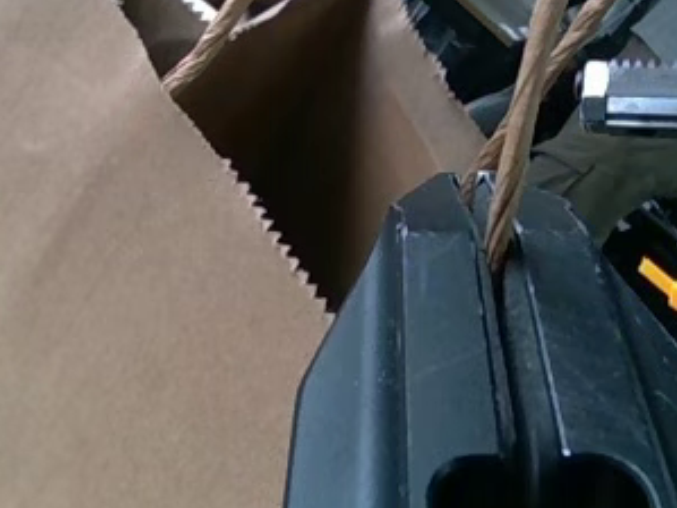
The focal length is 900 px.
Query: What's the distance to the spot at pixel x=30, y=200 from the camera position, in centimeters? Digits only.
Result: 14.8
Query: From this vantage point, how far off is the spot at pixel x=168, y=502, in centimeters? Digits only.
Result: 12.1
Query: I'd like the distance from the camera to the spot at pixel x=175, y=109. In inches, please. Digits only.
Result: 5.0
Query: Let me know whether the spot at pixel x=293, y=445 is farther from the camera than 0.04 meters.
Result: Yes
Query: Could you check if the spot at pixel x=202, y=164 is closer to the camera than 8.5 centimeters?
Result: No
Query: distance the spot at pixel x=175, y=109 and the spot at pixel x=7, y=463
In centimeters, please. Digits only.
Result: 6.4
